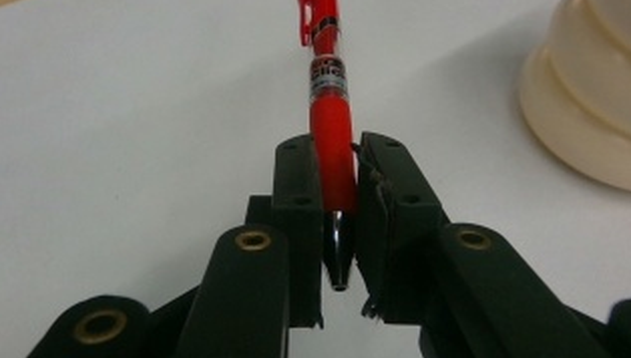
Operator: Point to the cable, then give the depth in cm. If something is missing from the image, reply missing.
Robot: missing
